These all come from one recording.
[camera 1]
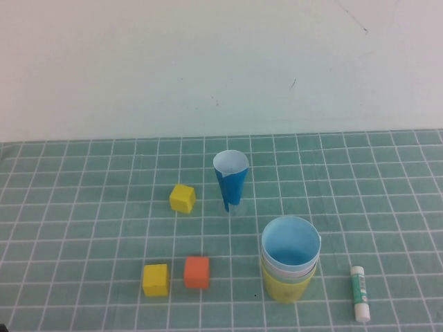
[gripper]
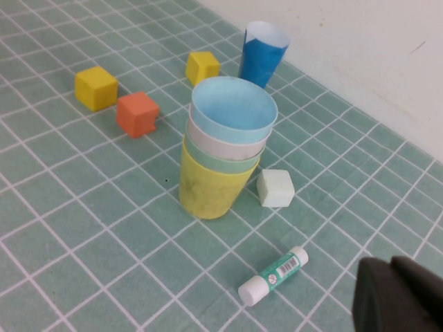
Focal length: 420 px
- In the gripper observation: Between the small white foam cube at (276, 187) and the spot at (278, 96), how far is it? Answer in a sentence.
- It comes to 224 mm.
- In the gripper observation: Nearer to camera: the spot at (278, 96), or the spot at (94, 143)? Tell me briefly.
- The spot at (94, 143), it seems.
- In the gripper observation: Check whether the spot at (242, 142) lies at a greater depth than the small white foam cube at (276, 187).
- No.
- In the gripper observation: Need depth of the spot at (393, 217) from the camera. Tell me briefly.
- 551 mm, roughly.
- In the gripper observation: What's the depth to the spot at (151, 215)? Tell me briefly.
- About 465 mm from the camera.
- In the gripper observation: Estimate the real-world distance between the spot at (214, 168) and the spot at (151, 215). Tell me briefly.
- Best guess: 113 mm.
